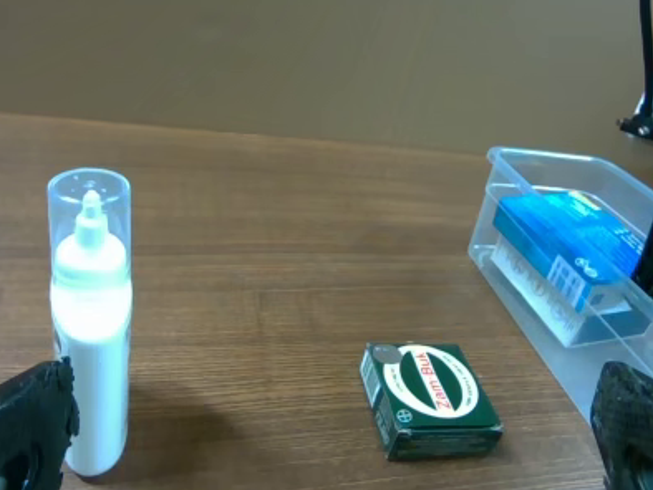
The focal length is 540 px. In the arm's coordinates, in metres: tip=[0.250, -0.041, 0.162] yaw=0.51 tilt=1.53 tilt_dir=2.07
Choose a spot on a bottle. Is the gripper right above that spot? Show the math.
Bottle: at (91, 290)
Going straight down, the gripper lands: below the image
Gap right in the image ≈ -0.079 m
Gap up in the image ≈ 0.092 m
Image right, in the arm's axes = (cos(yaw), sin(yaw)) = (cos(0.51), sin(0.51)) = (0.873, 0.488)
Image up, in the arm's axes = (-sin(yaw), cos(yaw)) = (-0.488, 0.873)
Move = gap right · image right + gap up · image up = -0.079 · (0.873, 0.488) + 0.092 · (-0.488, 0.873) = (-0.114, 0.042) m
Goal = tip + move = (0.250, -0.041) + (-0.114, 0.042) = (0.136, 0.001) m
Length of the move = √((-0.114)² + 0.042²) = 0.121 m
Lined up (within 0.02 m)? 0.121 ≥ 0.02, so no
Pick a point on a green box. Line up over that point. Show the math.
Green box: at (438, 421)
Going straight down, the gripper lands: below the image
Gap right in the image ≈ 0.085 m
Gap up in the image ≈ 0.125 m
Image right, in the arm's axes = (cos(yaw), sin(yaw)) = (cos(0.51), sin(0.51)) = (0.873, 0.488)
Image up, in the arm's axes = (-sin(yaw), cos(yaw)) = (-0.488, 0.873)
Move = gap right · image right + gap up · image up = 0.085 · (0.873, 0.488) + 0.125 · (-0.488, 0.873) = (0.013, 0.151) m
Goal = tip + move = (0.250, -0.041) + (0.013, 0.151) = (0.263, 0.110) m
Length of the move = √(0.013² + 0.151²) = 0.152 m
Lined up already (within 0.02 m)? 0.152 ≥ 0.02, so no
